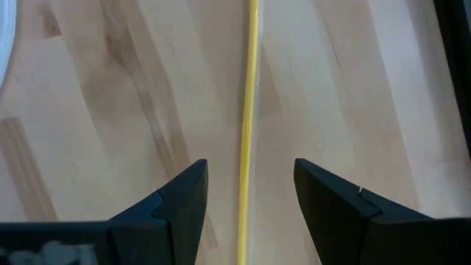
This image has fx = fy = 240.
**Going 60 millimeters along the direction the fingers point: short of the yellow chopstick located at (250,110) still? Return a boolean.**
true

